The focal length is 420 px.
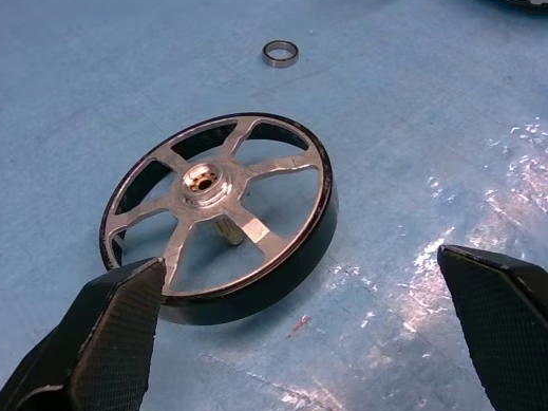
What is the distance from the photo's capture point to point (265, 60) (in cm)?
27.2

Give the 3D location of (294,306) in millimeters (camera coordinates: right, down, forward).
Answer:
(8, 43, 175)

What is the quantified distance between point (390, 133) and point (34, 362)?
21.1 centimetres

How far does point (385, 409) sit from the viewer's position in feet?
0.51

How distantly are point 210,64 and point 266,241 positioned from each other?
0.571 ft

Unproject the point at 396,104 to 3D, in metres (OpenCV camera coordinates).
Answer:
(0.073, -0.060, 0.250)

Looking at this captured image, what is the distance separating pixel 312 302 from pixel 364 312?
0.02m

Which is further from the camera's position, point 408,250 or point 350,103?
point 350,103

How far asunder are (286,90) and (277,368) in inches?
6.50

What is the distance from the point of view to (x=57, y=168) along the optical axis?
0.23 m

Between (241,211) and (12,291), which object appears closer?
(241,211)

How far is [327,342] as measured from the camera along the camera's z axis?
0.17 m

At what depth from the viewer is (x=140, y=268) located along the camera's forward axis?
0.09m

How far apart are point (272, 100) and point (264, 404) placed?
0.17 m

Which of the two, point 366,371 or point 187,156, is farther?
point 187,156

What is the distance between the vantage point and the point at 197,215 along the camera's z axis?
152 mm

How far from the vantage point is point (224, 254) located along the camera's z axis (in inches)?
7.20

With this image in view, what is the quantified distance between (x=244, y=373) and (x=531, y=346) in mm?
114

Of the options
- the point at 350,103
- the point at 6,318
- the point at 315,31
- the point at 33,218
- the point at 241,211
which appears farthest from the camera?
the point at 315,31

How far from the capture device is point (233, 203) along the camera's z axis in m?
0.15

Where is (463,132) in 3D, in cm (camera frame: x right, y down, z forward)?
(10.6, -4.1, 23.6)

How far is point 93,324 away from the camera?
68mm

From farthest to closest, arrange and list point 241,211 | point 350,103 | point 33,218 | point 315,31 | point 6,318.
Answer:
point 315,31, point 350,103, point 33,218, point 6,318, point 241,211
